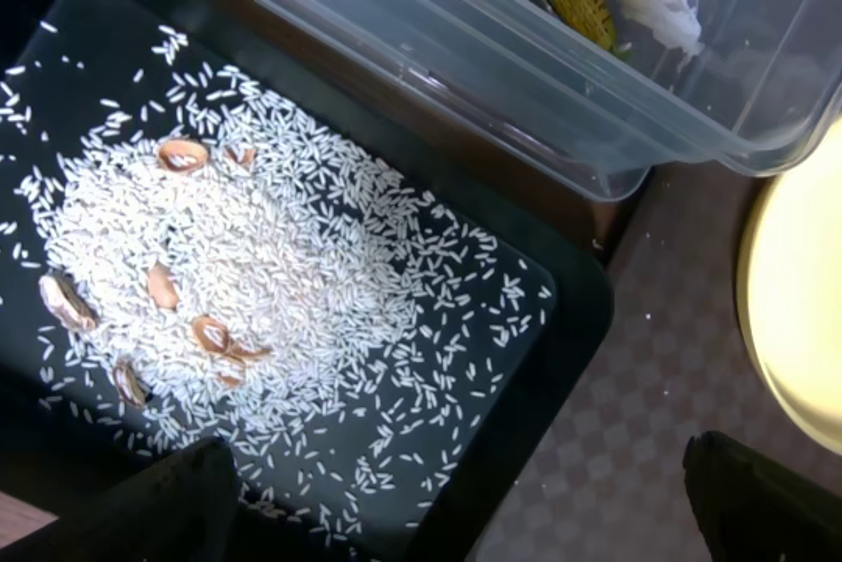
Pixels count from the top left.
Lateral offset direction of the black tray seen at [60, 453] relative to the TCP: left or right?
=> Left.
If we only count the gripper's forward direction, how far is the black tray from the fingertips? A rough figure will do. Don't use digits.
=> Nine centimetres.
